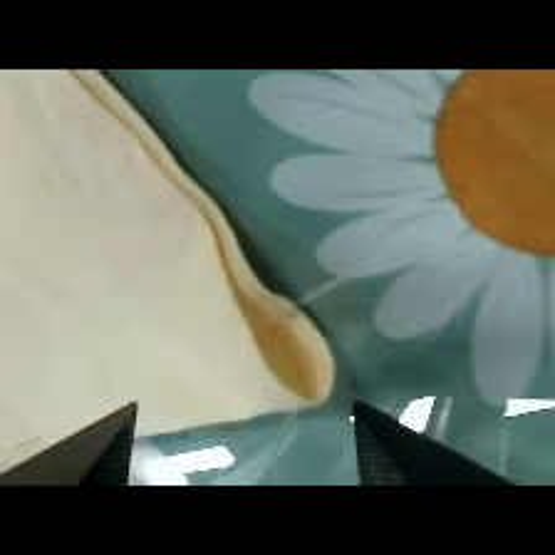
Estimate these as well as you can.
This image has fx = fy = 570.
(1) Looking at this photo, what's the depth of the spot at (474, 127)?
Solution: 10 cm
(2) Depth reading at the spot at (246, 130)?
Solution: 13 cm
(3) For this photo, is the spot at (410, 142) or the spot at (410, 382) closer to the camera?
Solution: The spot at (410, 142)
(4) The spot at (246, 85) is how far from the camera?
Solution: 13 cm
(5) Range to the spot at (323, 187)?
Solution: 13 cm
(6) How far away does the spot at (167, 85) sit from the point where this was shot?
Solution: 14 cm
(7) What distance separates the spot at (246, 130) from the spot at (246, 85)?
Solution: 1 cm
